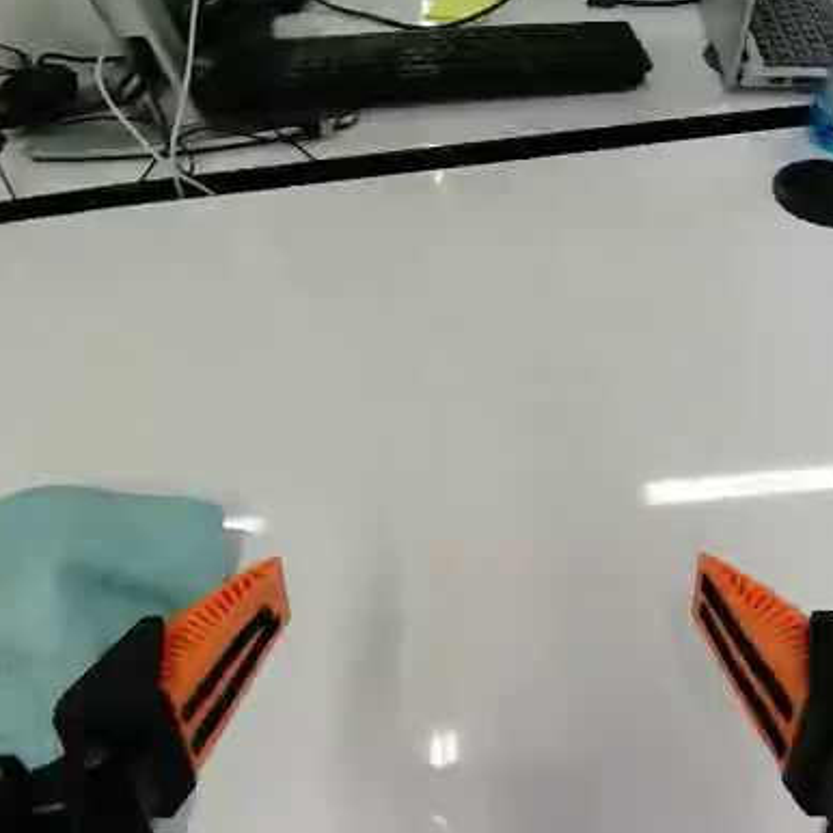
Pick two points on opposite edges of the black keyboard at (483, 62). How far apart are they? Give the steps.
Actual size: about 42.3 cm
Edge pixels: (204, 82), (644, 52)
Size in pixels = sqrt((644 - 204)^2 + (82 - 52)^2) = 441 px
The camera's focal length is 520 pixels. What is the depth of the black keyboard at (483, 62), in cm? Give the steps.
Depth = focal length * actual size / size in pixels = 520 * 42.3 / 441 = 49.9 cm
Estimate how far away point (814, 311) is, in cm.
35.8
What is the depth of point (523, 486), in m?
0.303
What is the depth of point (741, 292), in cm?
37.2
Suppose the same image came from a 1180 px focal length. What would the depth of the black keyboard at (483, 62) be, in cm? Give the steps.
Depth = focal length * actual size / size in pixels = 1180 * 42.3 / 441 = 113.2 cm
